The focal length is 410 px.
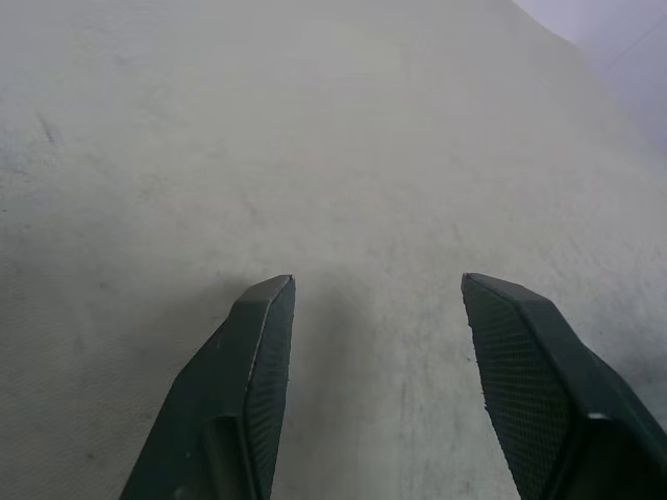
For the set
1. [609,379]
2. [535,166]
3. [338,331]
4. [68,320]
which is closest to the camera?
[609,379]

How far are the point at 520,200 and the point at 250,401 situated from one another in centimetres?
22.2

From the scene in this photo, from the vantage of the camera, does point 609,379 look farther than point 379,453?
No

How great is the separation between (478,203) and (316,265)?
4.58 inches

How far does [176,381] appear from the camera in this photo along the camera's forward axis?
65mm

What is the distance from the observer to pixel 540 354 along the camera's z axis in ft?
0.216

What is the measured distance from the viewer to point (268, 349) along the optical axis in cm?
7.4

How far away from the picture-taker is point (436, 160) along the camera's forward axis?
21.3cm

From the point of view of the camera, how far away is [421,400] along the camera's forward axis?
0.123 m

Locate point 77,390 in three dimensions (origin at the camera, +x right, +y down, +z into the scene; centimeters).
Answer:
(-5.3, 2.9, 8.4)

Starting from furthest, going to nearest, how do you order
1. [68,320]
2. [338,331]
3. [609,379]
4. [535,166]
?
[535,166] → [338,331] → [68,320] → [609,379]

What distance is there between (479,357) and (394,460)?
0.036 metres

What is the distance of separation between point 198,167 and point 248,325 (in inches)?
3.00

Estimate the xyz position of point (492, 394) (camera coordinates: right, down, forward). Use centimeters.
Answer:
(3.5, 3.1, 8.9)

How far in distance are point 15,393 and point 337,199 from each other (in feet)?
0.361

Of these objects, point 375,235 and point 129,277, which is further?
point 375,235

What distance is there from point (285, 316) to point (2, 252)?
66 mm

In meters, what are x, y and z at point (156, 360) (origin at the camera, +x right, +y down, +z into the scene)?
(-0.041, 0.025, 0.094)

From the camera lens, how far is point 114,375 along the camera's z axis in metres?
0.089

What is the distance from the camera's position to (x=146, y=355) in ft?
0.309

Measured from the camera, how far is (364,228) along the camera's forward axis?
0.506ft

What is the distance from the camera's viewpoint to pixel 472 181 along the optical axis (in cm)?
22.2
